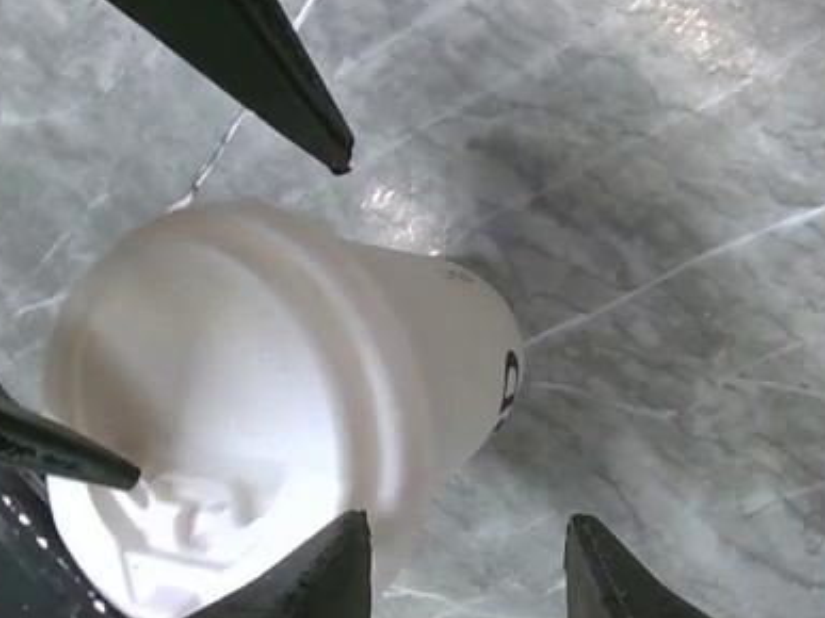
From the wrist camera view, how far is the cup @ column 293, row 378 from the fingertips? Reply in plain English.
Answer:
Approximately 4.1cm.
